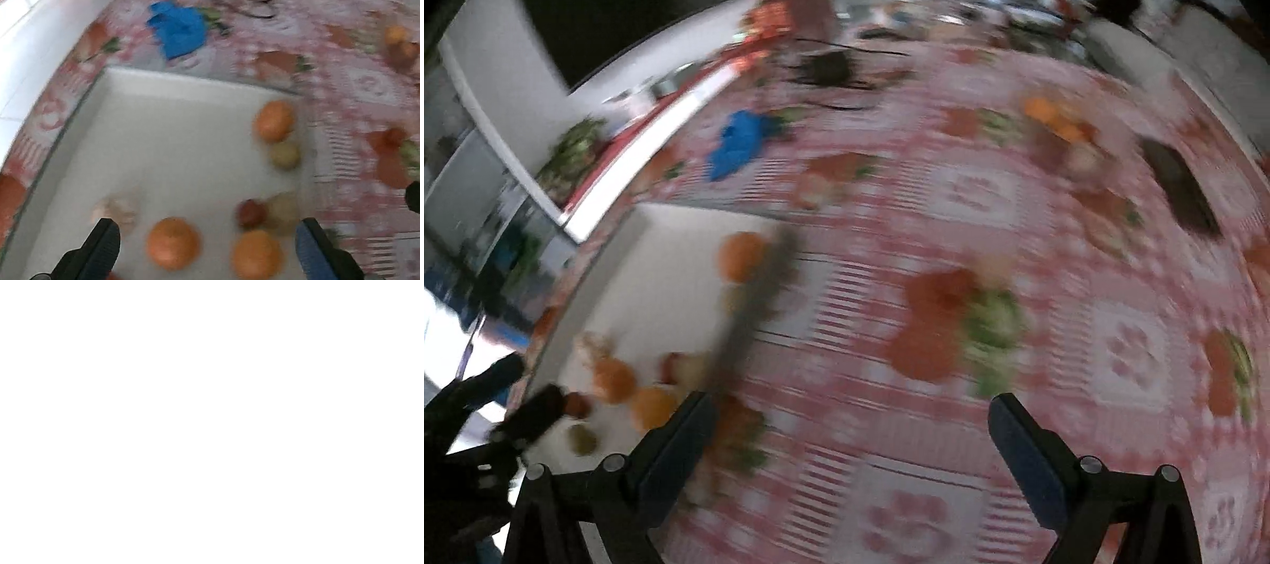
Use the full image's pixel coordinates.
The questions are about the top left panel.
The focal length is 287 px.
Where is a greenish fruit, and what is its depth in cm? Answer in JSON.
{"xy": [285, 153], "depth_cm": 23.4}
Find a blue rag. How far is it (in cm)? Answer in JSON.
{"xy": [178, 29], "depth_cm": 36.6}
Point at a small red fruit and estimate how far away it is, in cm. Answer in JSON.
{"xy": [252, 214], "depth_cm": 19.8}
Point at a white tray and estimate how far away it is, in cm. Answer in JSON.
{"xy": [168, 92], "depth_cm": 29.0}
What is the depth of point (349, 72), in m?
0.345
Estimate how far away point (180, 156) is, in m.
0.251
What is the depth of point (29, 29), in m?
1.431
